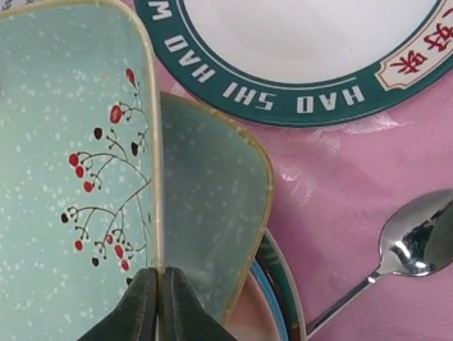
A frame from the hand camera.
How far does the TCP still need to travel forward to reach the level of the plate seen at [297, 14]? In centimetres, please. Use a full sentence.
Ignoring sideways offset, the plate seen at [297, 14] is ahead of the fingertips along the approach axis by 18.3 cm.
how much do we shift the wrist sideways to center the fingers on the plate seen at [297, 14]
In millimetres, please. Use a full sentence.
The side-to-side move that centers the gripper on the plate seen at [297, 14] is 74 mm to the right.
